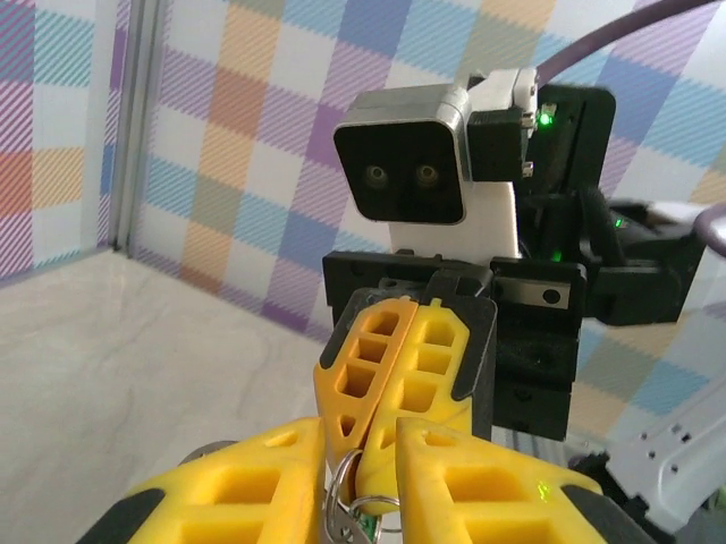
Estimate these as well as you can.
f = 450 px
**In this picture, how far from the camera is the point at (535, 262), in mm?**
around 166 mm

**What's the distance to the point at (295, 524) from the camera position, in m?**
around 0.058 m

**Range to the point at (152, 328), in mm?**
around 611 mm

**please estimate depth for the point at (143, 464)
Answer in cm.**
around 42.7 cm

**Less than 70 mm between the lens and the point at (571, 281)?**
no

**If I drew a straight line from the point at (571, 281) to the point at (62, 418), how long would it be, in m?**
around 0.488 m

